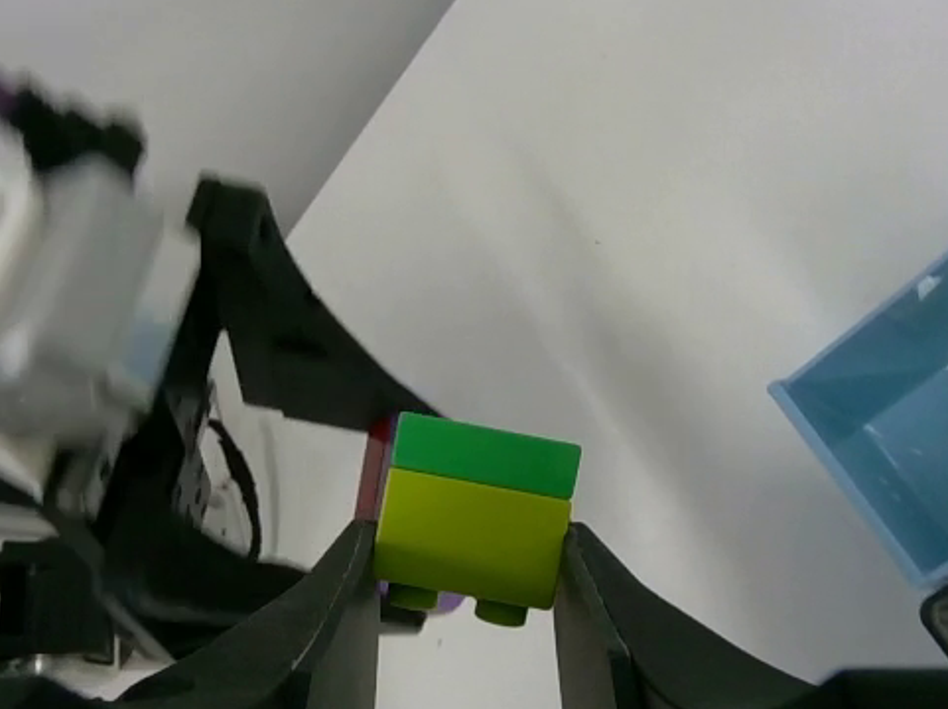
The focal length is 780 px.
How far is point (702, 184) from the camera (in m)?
0.368
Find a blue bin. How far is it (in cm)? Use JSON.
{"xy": [878, 408], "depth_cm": 28.5}
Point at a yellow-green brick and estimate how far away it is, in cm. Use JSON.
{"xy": [462, 536], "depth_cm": 13.0}
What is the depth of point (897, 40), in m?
0.317
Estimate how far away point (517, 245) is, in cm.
44.5
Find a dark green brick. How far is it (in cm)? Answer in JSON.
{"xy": [432, 446], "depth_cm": 13.0}
